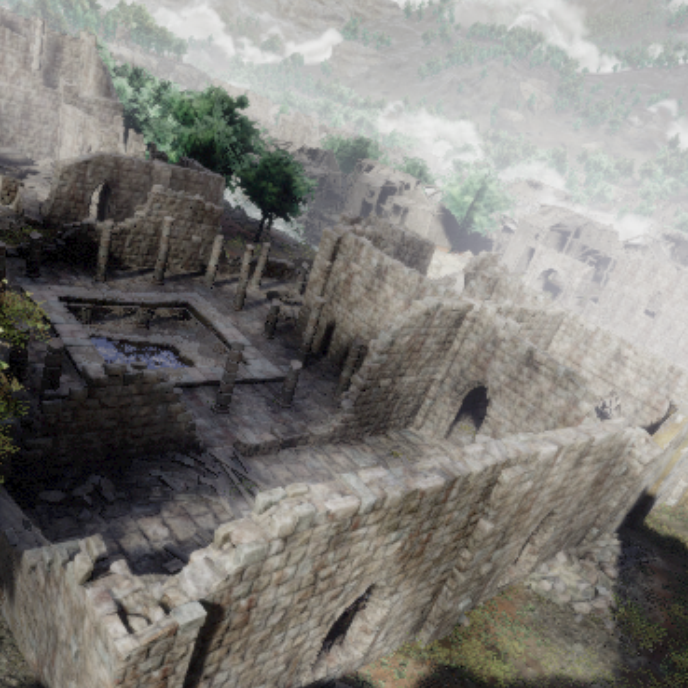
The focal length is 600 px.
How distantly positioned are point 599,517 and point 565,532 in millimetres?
2728

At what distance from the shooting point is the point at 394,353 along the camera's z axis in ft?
85.0

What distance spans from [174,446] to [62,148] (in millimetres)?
52498

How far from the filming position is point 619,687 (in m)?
16.8

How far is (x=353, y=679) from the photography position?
48.9 feet

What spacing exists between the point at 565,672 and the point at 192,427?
1440 cm

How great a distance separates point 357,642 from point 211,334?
21600 mm

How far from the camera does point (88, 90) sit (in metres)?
69.1

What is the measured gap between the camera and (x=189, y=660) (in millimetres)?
9246

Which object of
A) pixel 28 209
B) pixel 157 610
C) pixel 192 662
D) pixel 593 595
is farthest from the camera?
pixel 28 209

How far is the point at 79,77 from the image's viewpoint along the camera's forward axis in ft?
230

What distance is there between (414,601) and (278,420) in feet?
41.9

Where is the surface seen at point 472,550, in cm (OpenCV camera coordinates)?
(341, 552, 1521)

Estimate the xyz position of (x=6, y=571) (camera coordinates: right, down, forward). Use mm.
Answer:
(-8228, 5579, 14126)

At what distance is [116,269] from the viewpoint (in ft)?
121

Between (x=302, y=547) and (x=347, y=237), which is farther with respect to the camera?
(x=347, y=237)

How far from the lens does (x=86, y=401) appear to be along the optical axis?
1768cm

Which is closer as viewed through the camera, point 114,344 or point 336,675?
point 336,675

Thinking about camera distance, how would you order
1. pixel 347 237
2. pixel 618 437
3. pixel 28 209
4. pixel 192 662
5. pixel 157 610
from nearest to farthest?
pixel 157 610, pixel 192 662, pixel 618 437, pixel 347 237, pixel 28 209

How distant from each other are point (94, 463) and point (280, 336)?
1778 centimetres

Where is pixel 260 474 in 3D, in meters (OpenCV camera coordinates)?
(-3.19, 5.03, 22.30)

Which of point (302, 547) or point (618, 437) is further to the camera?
point (618, 437)

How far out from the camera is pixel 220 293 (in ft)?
128
